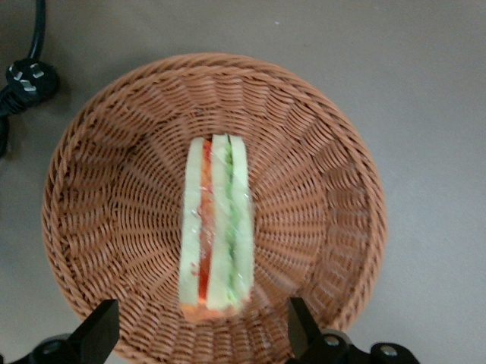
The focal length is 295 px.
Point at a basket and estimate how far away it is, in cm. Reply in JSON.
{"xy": [115, 189], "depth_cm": 28.5}
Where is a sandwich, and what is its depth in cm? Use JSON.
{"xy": [216, 226], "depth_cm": 20.2}
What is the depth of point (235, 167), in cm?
24.0
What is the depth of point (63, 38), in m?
0.276
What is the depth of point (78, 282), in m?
0.265
